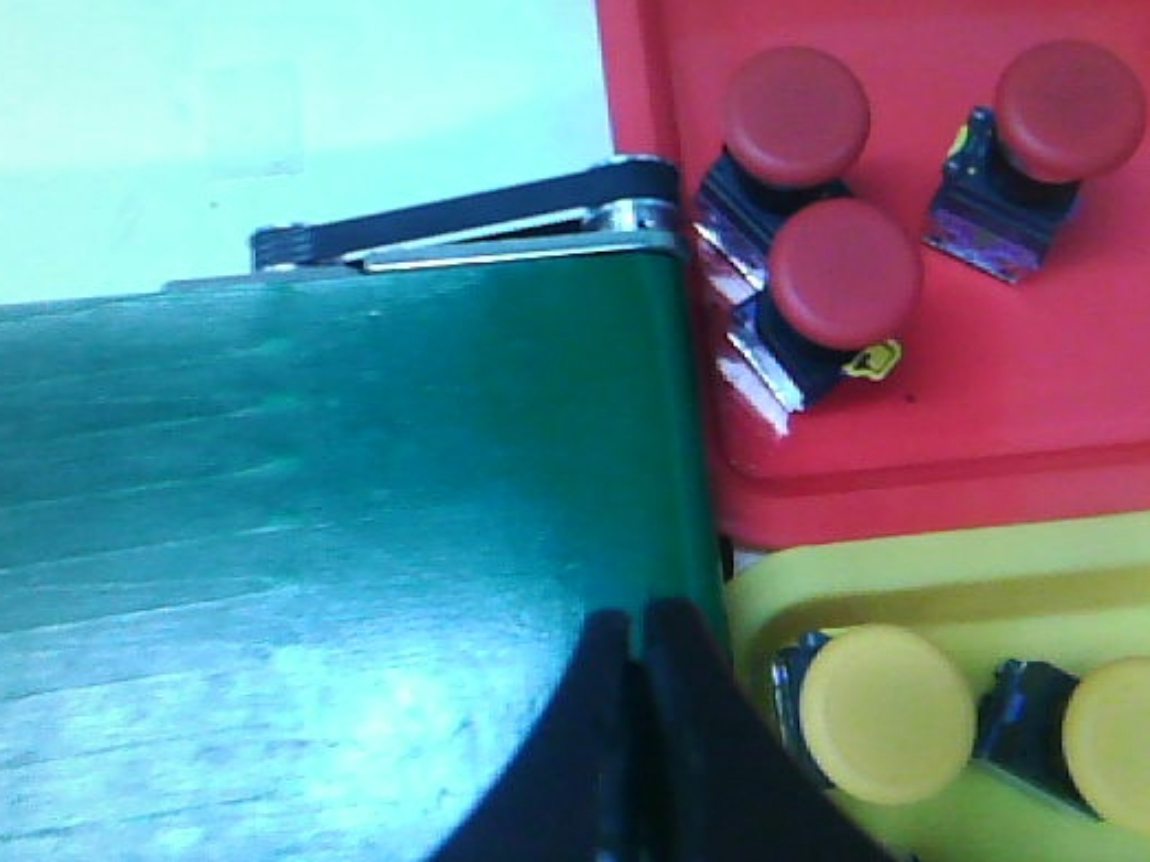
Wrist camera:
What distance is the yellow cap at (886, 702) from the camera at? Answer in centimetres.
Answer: Its depth is about 23.8 centimetres.
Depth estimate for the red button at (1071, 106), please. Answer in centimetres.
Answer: Somewhere near 27.8 centimetres.
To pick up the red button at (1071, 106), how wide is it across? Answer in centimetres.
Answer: About 3.7 centimetres across.
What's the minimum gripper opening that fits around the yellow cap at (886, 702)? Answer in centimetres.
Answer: I'd put it at 3.8 centimetres.
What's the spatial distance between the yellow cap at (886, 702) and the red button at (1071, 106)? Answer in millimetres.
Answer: They're about 156 millimetres apart.
